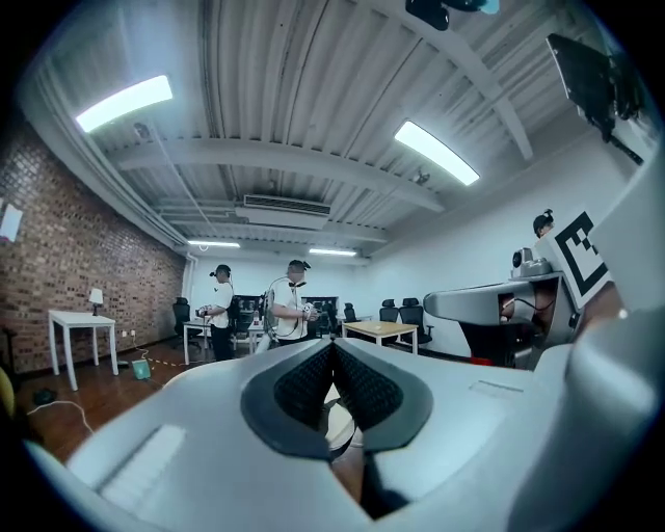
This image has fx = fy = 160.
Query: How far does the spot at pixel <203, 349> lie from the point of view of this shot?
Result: 2809 millimetres
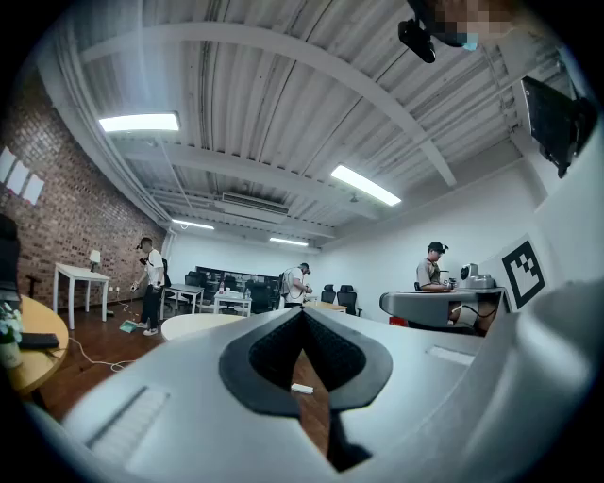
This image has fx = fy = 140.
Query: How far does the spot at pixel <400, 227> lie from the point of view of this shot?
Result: 2660 millimetres
